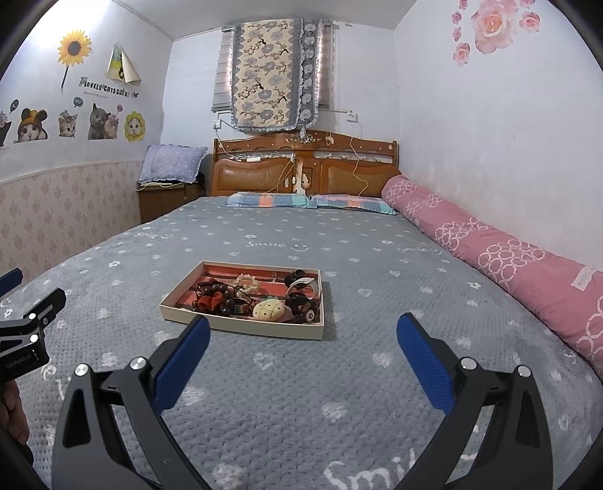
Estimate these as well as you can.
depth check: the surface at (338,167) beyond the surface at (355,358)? yes
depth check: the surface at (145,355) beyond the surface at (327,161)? no
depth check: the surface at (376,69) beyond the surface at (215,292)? yes
